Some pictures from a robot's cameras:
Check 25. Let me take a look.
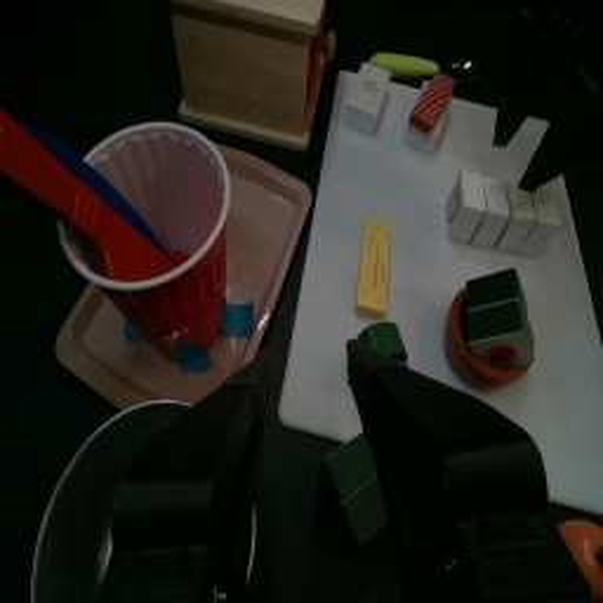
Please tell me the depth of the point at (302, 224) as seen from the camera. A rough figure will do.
Approximately 34 cm
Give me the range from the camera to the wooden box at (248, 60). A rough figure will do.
Approximately 36 cm
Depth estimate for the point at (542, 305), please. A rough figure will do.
Approximately 33 cm
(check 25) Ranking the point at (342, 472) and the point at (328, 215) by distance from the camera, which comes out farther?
The point at (328, 215)
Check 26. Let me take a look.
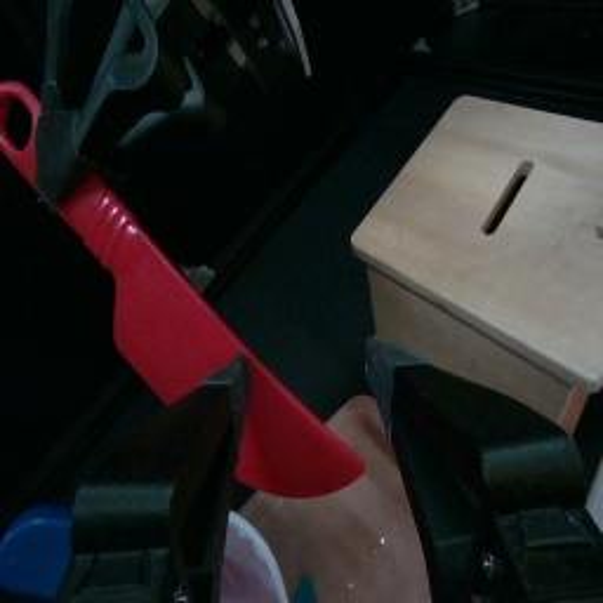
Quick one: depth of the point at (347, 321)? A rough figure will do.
Approximately 36 cm
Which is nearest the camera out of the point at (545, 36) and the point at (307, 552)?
The point at (307, 552)
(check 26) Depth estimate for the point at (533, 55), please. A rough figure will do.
Approximately 48 cm
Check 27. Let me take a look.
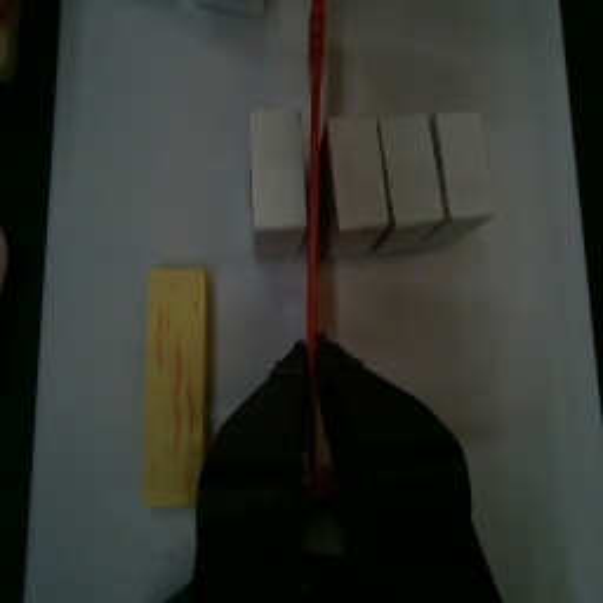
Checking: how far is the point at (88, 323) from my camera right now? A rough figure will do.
Approximately 16 cm
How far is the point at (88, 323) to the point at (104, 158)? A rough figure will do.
Approximately 6 cm
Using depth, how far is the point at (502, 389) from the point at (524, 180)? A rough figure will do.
Approximately 8 cm
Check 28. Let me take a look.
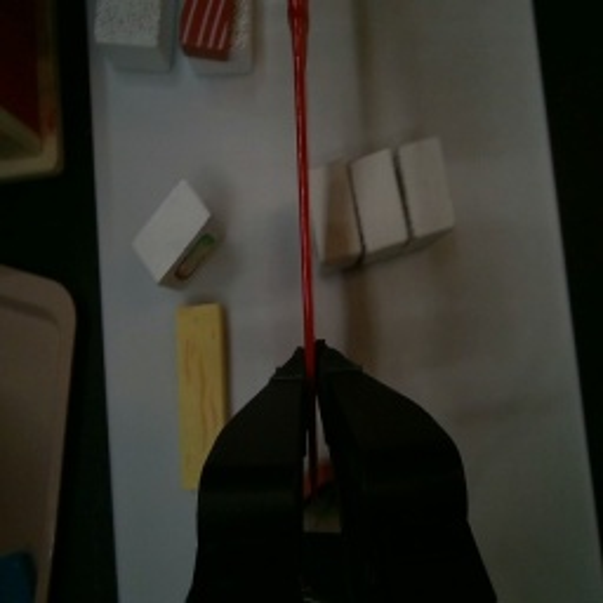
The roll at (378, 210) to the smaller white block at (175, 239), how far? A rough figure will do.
Approximately 10 cm
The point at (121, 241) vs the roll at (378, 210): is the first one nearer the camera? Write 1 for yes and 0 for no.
0
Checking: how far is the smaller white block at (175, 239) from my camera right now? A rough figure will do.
Approximately 19 cm
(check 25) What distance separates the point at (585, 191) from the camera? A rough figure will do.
Approximately 39 cm
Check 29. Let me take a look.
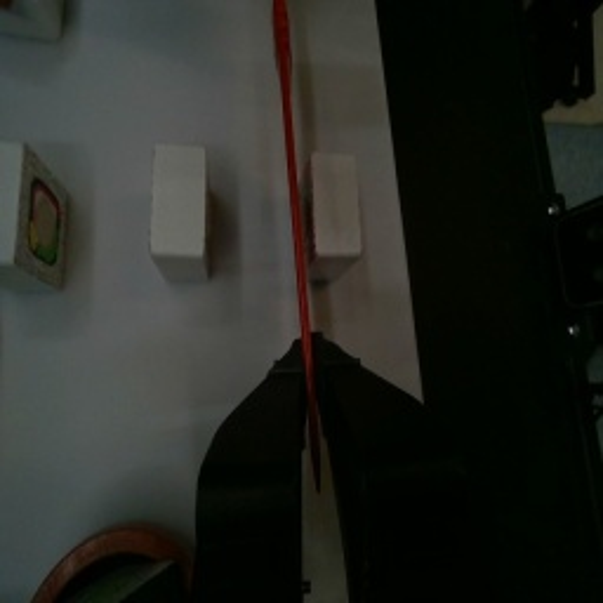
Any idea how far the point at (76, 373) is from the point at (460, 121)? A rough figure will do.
Approximately 23 cm
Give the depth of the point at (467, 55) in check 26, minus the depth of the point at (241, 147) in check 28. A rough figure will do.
30 cm
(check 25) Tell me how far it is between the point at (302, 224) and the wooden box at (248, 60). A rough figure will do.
Approximately 14 cm
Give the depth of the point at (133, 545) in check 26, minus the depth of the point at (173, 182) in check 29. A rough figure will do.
-7 cm
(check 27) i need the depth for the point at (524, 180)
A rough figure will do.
Approximately 18 cm
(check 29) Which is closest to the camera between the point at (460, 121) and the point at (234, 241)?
The point at (234, 241)
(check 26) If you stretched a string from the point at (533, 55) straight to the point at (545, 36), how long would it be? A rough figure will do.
Approximately 4 cm
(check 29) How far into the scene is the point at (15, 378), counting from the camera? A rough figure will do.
Approximately 16 cm
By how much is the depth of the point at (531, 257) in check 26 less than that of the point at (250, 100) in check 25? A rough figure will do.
17 cm
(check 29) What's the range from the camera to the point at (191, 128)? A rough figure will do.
Approximately 19 cm
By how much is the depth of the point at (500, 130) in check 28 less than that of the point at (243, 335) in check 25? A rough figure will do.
8 cm
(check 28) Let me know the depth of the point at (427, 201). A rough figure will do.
Approximately 18 cm
